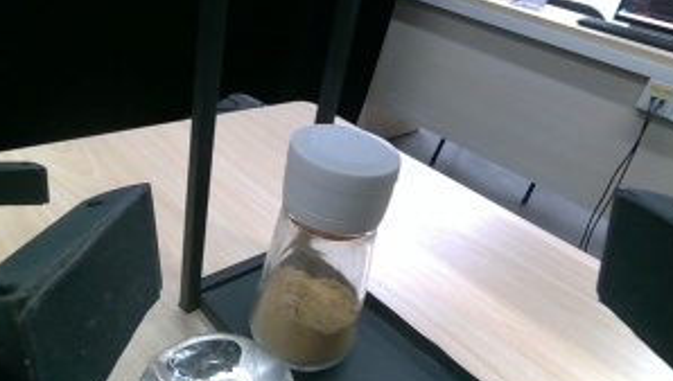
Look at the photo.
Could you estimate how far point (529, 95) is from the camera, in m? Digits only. 1.612
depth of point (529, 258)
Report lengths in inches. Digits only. 21.0
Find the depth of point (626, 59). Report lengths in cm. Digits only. 139.5
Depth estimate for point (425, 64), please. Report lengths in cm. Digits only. 185.3
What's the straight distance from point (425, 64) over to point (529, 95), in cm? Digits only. 41.8
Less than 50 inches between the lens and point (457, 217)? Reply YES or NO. YES.
